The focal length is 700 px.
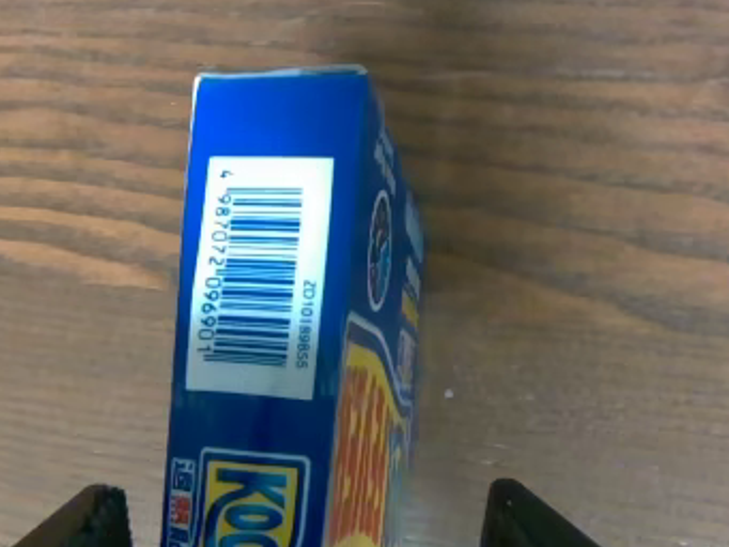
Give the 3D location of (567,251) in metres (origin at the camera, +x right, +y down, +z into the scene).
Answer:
(0.055, -0.006, 0.200)

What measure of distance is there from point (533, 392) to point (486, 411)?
0.53 inches

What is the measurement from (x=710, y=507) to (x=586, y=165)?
0.095 metres

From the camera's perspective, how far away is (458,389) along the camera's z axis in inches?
7.66

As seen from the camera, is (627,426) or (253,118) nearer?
(253,118)

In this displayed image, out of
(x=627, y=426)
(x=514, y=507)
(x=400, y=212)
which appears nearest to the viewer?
(x=514, y=507)

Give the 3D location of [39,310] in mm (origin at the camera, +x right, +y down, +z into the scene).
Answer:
(-101, 12, 205)

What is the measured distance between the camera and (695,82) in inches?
8.11

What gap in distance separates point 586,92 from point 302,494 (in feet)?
0.525

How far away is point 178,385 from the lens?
0.092 m

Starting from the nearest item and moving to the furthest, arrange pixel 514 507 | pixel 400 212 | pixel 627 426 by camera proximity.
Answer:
pixel 514 507 < pixel 400 212 < pixel 627 426

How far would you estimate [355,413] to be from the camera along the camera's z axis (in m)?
0.106

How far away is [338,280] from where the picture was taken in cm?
9.4

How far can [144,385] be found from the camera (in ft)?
0.653

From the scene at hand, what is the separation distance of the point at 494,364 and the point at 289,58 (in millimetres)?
111

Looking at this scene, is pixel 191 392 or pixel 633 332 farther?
pixel 633 332

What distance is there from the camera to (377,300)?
0.388 ft

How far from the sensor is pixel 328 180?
96 millimetres

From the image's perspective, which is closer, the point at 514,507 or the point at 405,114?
the point at 514,507

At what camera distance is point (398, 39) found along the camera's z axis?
8.41 inches

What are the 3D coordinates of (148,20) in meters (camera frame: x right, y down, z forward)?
(-0.071, -0.083, 0.220)

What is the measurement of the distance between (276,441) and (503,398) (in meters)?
0.115

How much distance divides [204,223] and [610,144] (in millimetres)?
145
